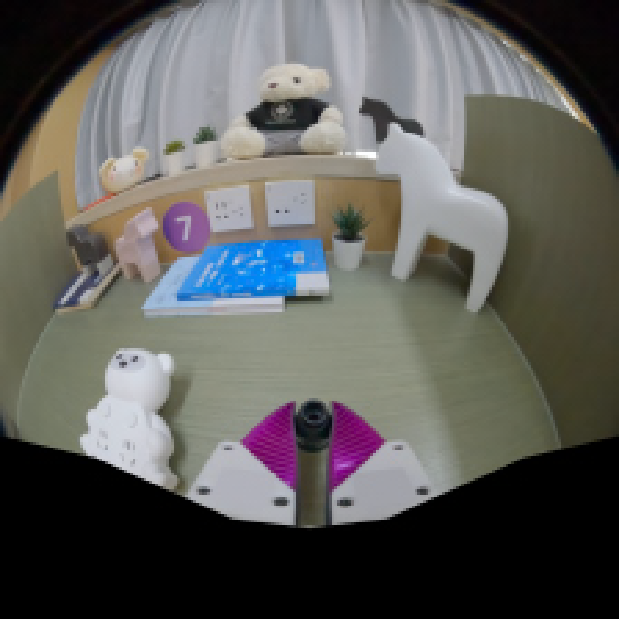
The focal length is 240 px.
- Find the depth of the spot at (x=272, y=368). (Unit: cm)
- Roughly 26.7 cm from the viewpoint.
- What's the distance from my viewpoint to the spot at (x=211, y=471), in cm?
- I'd say 7.3 cm.
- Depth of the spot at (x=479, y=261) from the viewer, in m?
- That's 0.284 m.
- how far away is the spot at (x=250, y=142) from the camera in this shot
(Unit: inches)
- Depth: 14.6 in.
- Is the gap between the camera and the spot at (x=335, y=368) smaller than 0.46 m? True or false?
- True.
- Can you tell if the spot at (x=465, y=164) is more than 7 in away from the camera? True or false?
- True.
